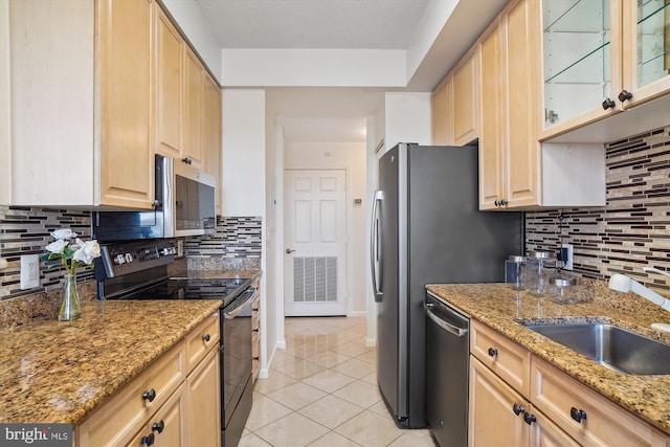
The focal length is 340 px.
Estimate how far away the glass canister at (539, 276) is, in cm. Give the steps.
Edge pixels: (540, 251), (540, 296)
True span ≈ 24.6 cm
Span in pixels = 296 - 251 = 45 px
Depth = focal length · true span / span in pixels = 340 · 24.6 / 45 = 185.9 cm
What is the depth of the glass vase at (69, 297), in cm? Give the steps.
Edge pixels: (74, 274), (65, 321)
True span ≈ 18.3 cm
Span in pixels = √((74 - 65)² + (321 - 274)²) = 48 px
Depth = focal length · true span / span in pixels = 340 · 18.3 / 48 = 129.6 cm
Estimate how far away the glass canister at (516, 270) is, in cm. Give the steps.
Edge pixels: (516, 255), (514, 289)
True span ≈ 19.4 cm
Span in pixels = √((516 - 514)² + (289 - 255)²) = 34 px
Depth = focal length · true span / span in pixels = 340 · 19.4 / 34 = 194.0 cm
